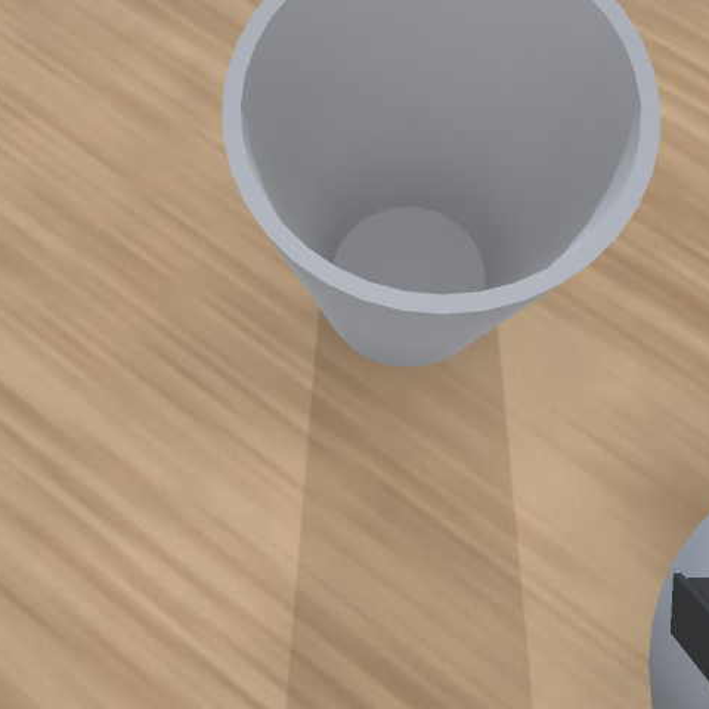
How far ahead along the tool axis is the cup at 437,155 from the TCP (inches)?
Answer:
Approx. 3.7 inches.
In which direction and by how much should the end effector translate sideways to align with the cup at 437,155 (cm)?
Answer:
Looks like 2.5 centimetres right.
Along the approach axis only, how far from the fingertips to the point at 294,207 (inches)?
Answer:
About 2.6 inches, forward only.
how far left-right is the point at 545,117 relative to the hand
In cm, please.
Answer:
4.2 centimetres right, approximately.
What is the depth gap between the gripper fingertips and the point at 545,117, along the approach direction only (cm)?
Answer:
The point at 545,117: 6.1 centimetres.
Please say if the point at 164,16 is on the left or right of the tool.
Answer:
Left, judging by the image.
